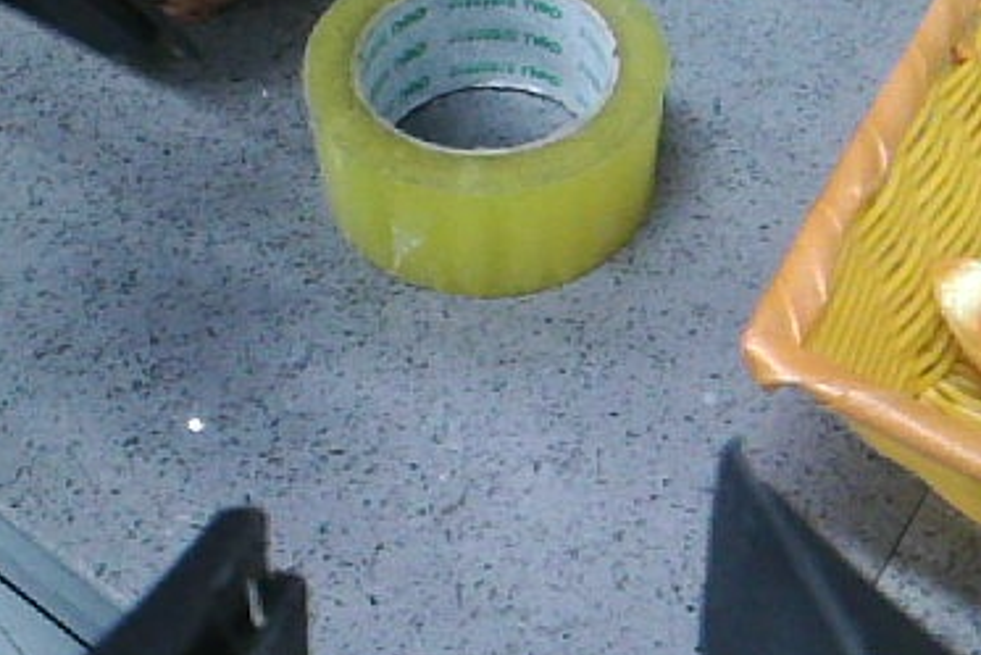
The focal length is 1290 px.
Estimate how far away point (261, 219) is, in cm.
41.9
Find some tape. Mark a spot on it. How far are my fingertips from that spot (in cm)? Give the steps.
Where the fingertips would meet: pixel (503, 593), depth ≈ 11.7 cm
Tape: pixel (464, 222), depth ≈ 37.1 cm
Forward = object depth - fingertip depth = 37.1 - 11.7 = 25.4 cm
Right of the fingertips ≈ -0.5 cm
Down from the fingertips ≈ -3.6 cm
Straight-line distance = √(forward² + right² + down²) = √(25.4² + (-0.5)² + (-3.6)²) = 25.7 cm
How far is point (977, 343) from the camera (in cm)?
32.6
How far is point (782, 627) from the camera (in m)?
0.090
